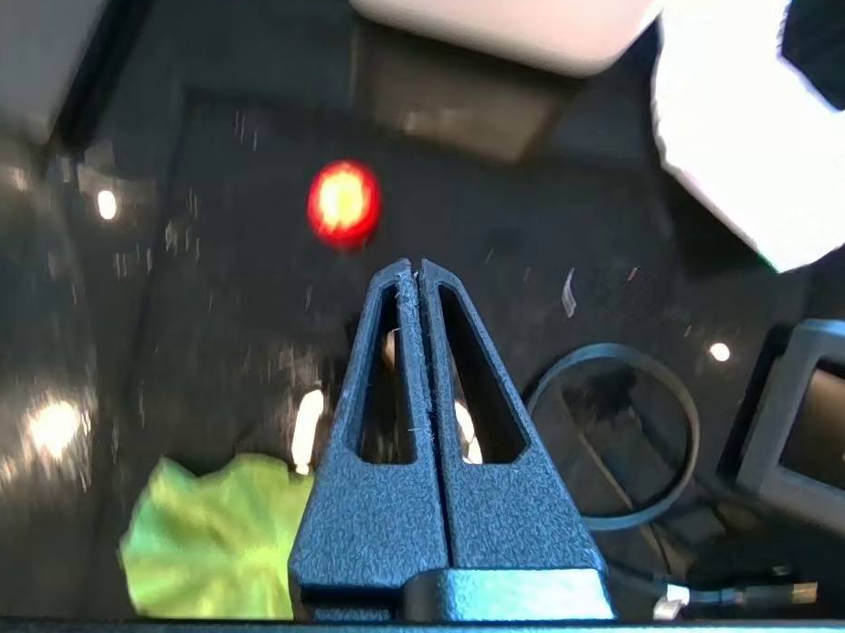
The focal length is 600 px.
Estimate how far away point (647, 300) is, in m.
0.304
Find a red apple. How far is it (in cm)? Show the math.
Location: (343, 203)
Edges: (307, 205), (380, 205)
Apparent size = 380 - 307 = 73 px
Actual size: about 3.7 cm
Depth = focal length * actual size / apparent size = 600 * 3.7 / 73 = 30.4 cm
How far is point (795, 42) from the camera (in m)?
0.309
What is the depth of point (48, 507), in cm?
30.5
